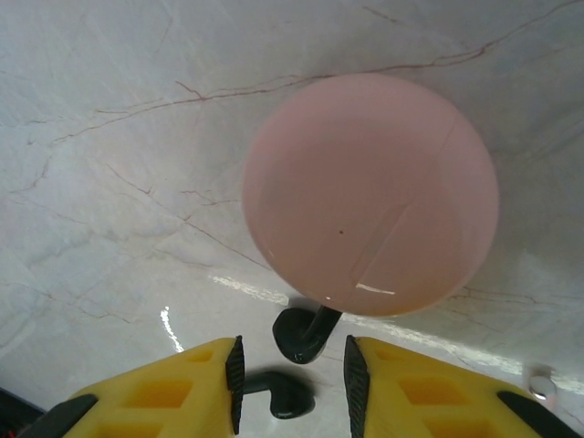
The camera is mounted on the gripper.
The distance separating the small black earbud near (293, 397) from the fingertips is 41mm.
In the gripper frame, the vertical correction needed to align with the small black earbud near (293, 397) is 38mm down.
